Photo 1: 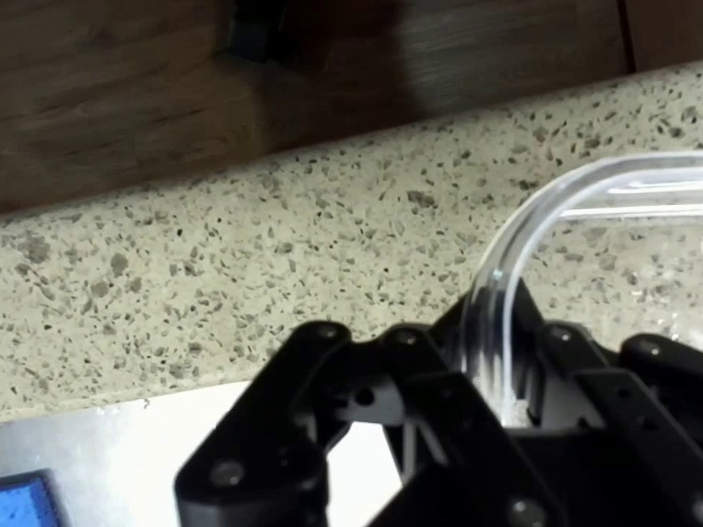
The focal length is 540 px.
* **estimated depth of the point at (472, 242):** 208 mm
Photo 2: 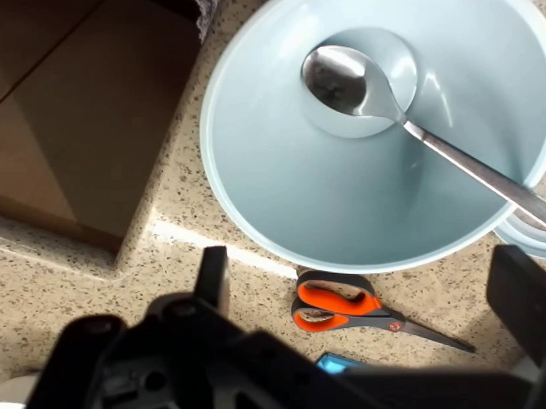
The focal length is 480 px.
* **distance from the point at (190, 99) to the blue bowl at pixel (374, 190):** 144 mm
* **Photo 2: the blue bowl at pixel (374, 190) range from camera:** 348 mm
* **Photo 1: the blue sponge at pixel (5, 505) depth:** 444 mm
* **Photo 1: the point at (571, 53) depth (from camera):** 971 mm
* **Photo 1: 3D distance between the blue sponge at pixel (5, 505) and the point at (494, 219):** 453 mm
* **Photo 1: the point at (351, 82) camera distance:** 1053 mm
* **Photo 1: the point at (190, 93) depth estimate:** 1122 mm
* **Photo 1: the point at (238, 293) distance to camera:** 230 mm
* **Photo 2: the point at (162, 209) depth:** 380 mm
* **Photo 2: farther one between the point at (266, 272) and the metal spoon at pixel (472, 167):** The point at (266, 272)
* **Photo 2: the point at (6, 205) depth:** 449 mm
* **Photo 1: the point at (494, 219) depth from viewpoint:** 205 mm
